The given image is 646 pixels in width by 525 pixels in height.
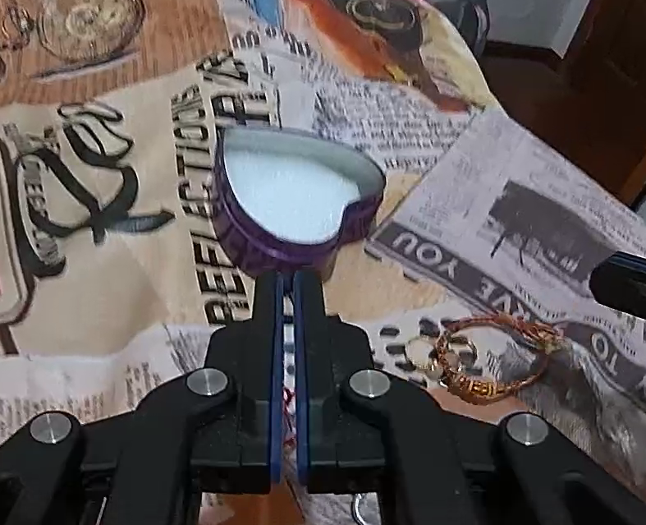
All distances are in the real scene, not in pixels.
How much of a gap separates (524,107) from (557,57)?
52.9 centimetres

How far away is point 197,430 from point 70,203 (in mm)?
248

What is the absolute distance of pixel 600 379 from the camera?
9.41 inches

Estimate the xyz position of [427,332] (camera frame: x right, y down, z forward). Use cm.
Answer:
(5.4, 3.8, 26.0)

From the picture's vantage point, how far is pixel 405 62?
0.66 m

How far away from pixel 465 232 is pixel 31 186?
27.0cm

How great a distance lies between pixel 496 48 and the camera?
1.95 m

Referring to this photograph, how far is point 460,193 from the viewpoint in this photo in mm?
346

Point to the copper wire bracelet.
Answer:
(494, 356)

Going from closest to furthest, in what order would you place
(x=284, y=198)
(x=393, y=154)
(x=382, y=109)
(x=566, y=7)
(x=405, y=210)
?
(x=284, y=198), (x=405, y=210), (x=393, y=154), (x=382, y=109), (x=566, y=7)

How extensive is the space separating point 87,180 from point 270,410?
265mm

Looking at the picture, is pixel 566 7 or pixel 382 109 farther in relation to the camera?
pixel 566 7

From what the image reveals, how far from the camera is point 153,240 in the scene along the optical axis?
25.0 centimetres

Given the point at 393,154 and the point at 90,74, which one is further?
the point at 90,74

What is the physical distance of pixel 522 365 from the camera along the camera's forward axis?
0.818ft

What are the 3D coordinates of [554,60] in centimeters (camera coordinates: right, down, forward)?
(110.5, -88.6, 204.4)

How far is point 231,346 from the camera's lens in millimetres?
97

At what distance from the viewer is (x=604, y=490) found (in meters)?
0.06
